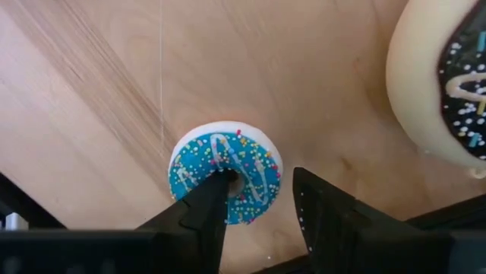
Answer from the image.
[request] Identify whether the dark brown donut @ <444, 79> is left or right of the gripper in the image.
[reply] Right!
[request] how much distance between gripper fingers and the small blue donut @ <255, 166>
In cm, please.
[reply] Around 1.8 cm, I'd say.
